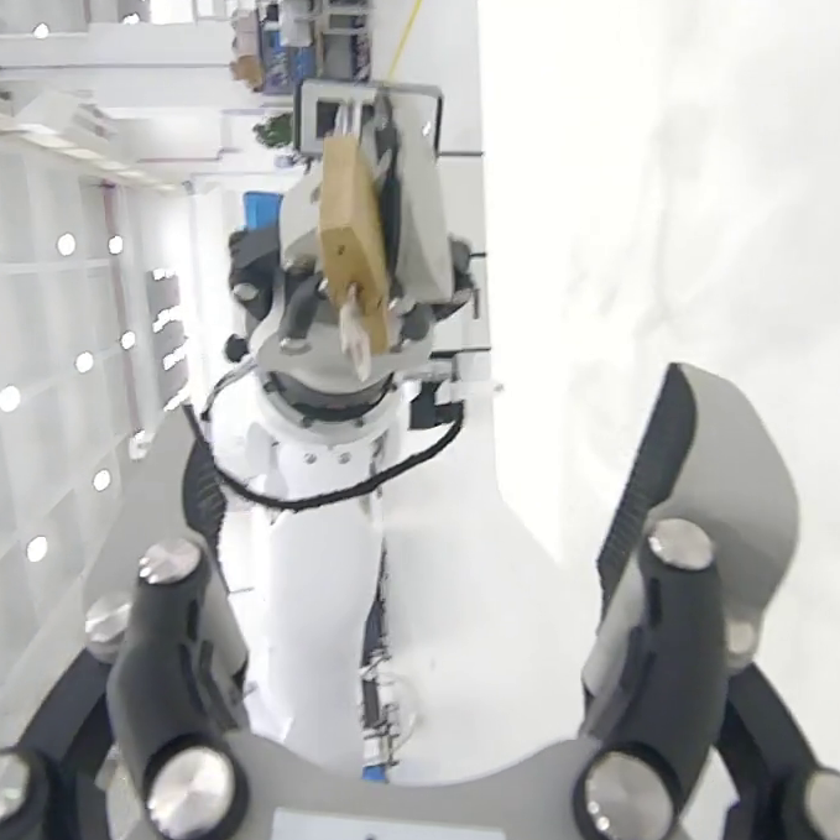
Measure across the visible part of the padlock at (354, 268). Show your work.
Real size ≈ 5.6 cm
Endpoints: (334, 135), (368, 355)
Size in pixels = √((368 − 334)² + (355 − 135)²) = 223 px
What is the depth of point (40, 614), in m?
4.284
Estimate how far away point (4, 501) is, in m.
3.999
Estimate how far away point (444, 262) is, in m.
0.167
